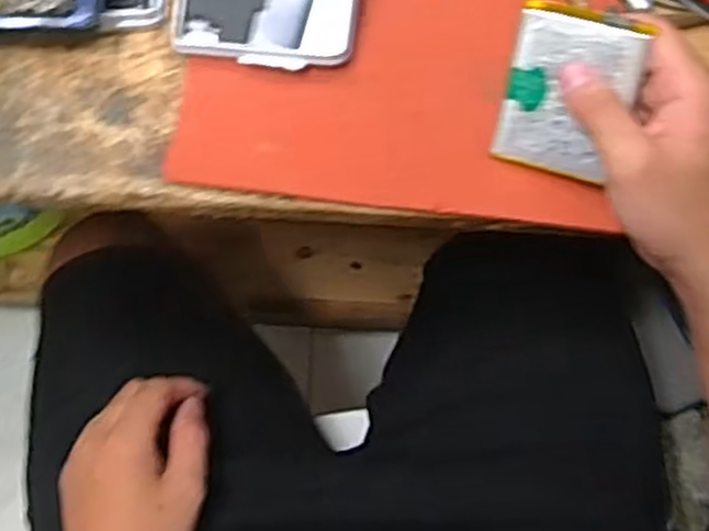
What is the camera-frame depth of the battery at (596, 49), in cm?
44.8
